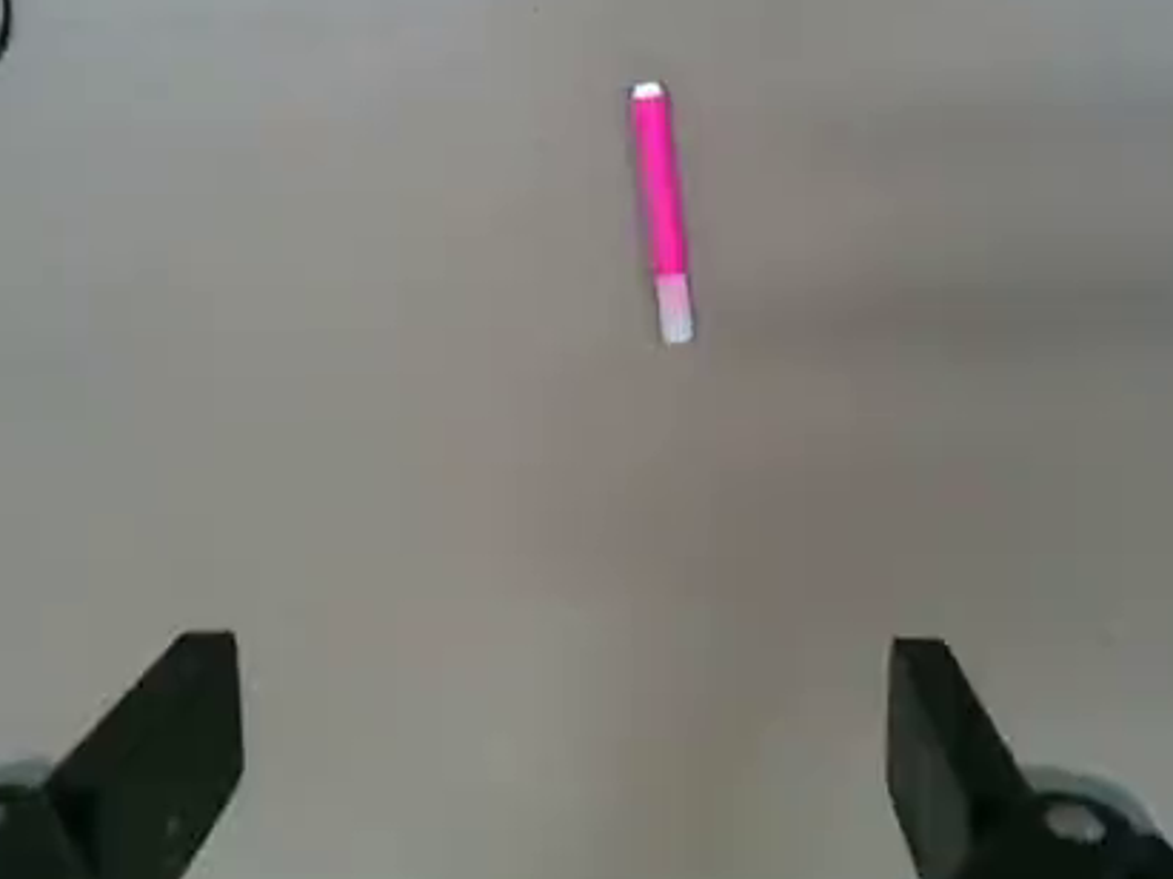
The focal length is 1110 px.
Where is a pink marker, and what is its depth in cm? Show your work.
Location: (660, 181)
Opposite edges: (648, 83), (679, 344)
Size in pixels = sqrt((679 - 648)^2 + (344 - 83)^2) = 263 px
True size: about 13.5 cm
Distance = focal length * true size / size in pixels = 1110 * 13.5 / 263 = 57.0 cm
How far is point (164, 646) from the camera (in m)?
0.628
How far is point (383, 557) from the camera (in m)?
0.615
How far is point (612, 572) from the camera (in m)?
0.617
